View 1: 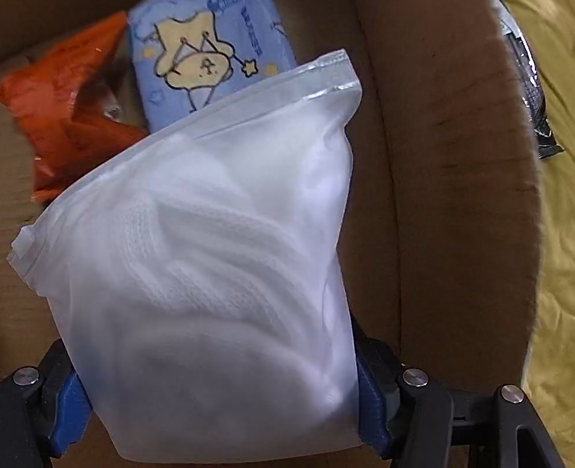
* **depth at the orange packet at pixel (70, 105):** 11.7 centimetres
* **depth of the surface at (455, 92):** 9.3 centimetres
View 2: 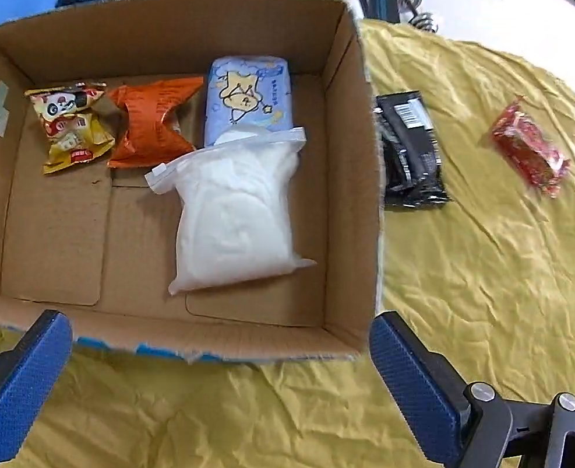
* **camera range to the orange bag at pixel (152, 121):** 24.7 centimetres
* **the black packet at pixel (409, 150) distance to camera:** 30.7 centimetres
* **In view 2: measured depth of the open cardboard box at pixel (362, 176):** 21.9 centimetres
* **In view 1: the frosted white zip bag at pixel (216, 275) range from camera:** 6.6 centimetres
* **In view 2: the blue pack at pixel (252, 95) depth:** 26.6 centimetres
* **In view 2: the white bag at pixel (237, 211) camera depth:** 23.2 centimetres
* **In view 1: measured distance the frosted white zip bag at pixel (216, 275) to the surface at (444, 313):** 9.6 centimetres
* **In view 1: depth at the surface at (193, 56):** 12.5 centimetres
